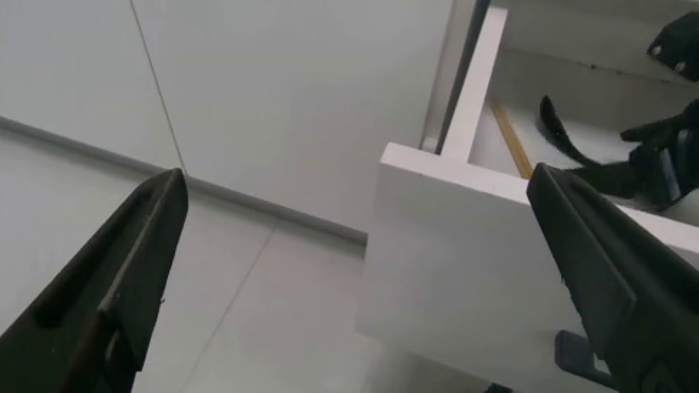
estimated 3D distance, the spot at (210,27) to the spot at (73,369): 0.520 meters
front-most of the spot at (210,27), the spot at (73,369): The spot at (73,369)
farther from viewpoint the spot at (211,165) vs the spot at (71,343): The spot at (211,165)
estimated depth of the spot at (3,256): 0.762 meters
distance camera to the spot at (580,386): 0.359 meters
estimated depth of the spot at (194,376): 0.677 meters
